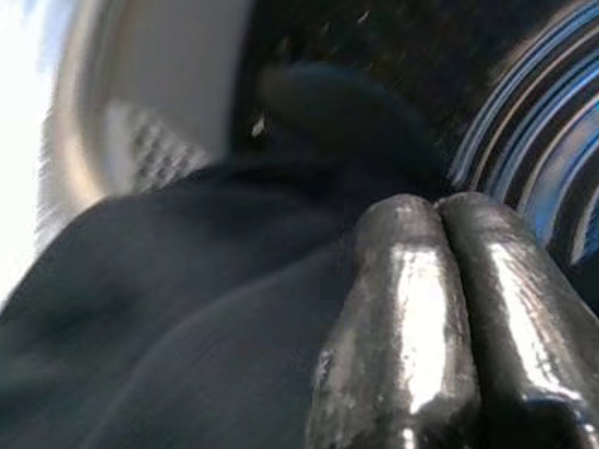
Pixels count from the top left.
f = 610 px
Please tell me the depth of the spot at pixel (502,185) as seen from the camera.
~64.4 cm
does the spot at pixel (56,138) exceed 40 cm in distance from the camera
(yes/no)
No
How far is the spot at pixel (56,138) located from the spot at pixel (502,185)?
~53.6 cm
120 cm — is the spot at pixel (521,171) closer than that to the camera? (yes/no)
Yes
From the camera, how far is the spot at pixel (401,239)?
~7.1 cm
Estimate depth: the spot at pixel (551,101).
~61.3 cm
